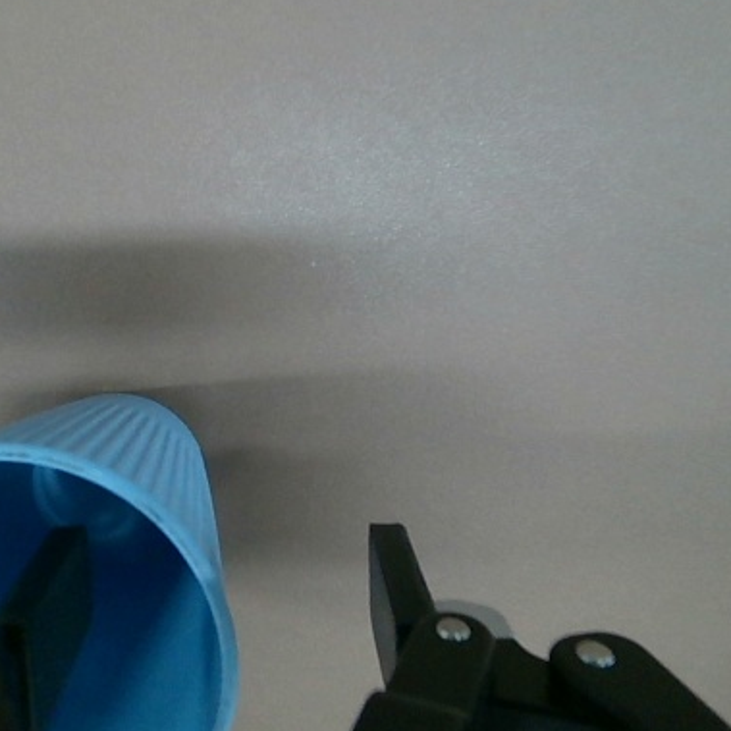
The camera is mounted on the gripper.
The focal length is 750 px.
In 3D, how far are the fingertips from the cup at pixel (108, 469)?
approx 3.9 centimeters

